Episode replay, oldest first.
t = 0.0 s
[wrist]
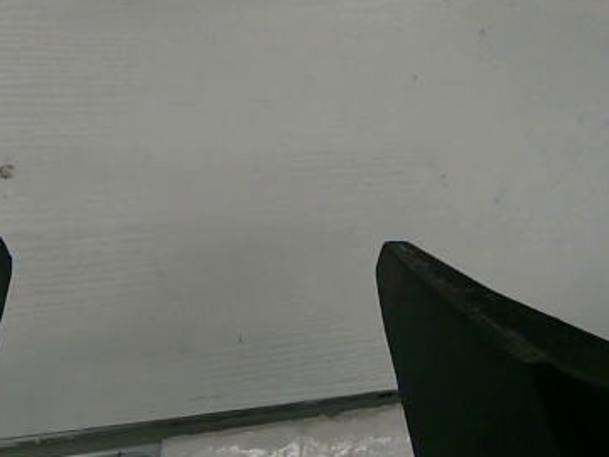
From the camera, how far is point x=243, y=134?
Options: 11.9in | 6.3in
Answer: 11.9in
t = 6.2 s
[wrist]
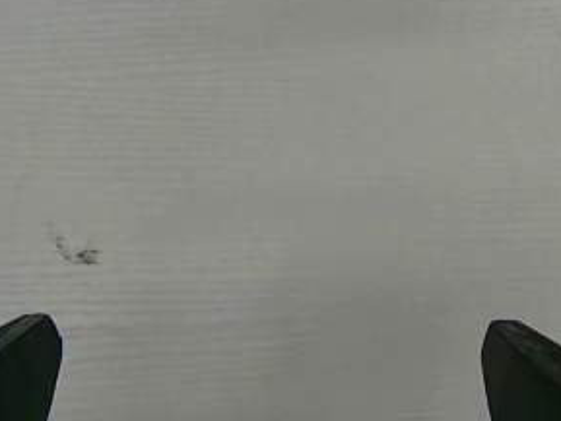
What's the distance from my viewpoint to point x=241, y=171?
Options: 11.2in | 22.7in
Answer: 11.2in
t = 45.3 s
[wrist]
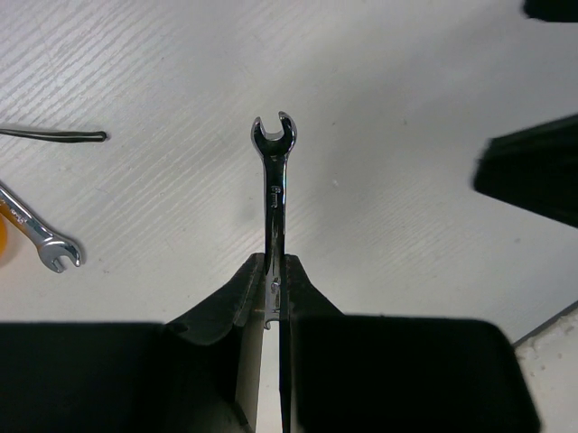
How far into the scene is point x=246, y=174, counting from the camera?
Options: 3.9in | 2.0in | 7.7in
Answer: 7.7in
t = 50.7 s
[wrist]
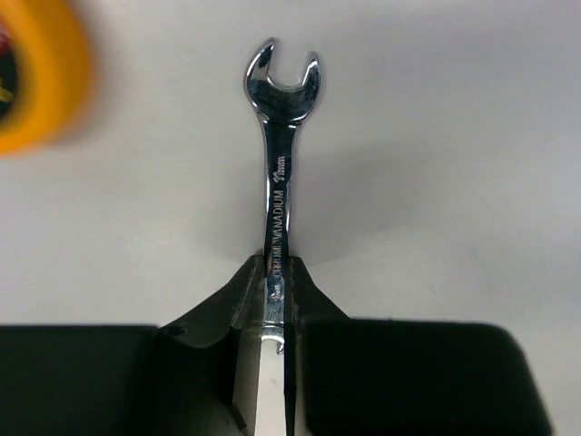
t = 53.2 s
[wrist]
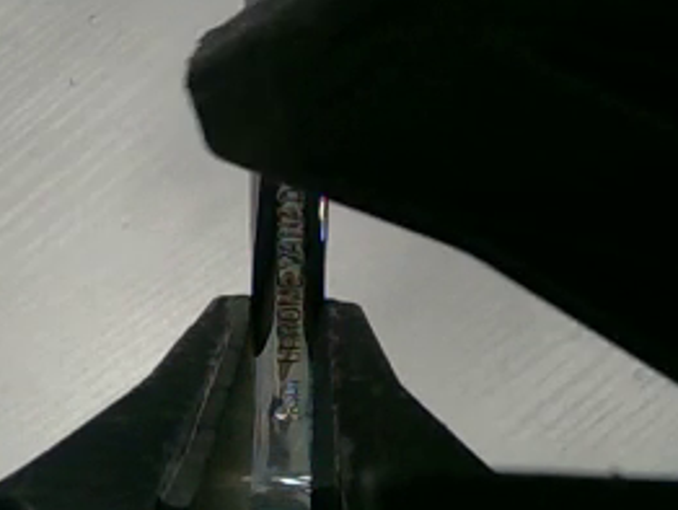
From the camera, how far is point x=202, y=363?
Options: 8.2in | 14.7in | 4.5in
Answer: 4.5in
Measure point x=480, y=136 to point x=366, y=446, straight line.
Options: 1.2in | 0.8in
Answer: 1.2in
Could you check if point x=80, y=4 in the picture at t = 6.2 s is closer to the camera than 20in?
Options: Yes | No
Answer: Yes
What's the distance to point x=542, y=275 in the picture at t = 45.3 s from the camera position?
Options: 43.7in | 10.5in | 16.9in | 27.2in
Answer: 10.5in
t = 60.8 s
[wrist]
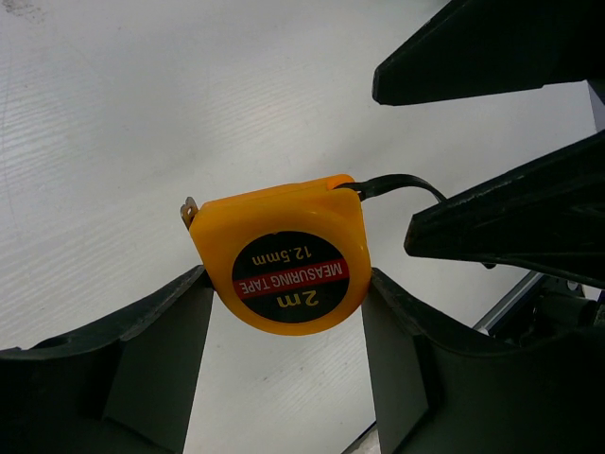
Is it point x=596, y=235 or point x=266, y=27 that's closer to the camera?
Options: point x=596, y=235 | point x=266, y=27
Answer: point x=596, y=235
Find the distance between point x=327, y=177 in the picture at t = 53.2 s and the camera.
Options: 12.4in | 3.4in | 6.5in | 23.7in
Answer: 3.4in
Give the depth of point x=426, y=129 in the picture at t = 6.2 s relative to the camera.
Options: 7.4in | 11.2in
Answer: 11.2in
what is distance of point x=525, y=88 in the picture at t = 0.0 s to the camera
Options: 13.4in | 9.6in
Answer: 13.4in
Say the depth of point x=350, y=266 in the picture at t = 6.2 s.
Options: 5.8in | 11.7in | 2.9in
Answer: 11.7in
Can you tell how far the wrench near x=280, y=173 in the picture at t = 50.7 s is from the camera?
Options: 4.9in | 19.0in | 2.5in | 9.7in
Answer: 4.9in
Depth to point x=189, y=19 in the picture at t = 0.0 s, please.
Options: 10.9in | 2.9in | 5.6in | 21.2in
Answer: 10.9in
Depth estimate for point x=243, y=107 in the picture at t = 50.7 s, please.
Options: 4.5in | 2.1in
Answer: 4.5in
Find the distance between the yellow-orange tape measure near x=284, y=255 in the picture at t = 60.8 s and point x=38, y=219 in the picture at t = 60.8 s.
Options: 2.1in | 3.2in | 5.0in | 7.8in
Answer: 7.8in
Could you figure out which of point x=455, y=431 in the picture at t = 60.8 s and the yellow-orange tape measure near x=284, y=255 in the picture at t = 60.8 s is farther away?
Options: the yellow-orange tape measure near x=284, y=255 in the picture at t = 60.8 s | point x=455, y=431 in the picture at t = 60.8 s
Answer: the yellow-orange tape measure near x=284, y=255 in the picture at t = 60.8 s
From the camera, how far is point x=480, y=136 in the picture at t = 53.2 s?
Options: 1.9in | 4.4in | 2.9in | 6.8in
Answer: 2.9in
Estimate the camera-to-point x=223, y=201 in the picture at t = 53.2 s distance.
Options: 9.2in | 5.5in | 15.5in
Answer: 9.2in
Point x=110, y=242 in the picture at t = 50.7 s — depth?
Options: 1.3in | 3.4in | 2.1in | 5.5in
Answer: 5.5in
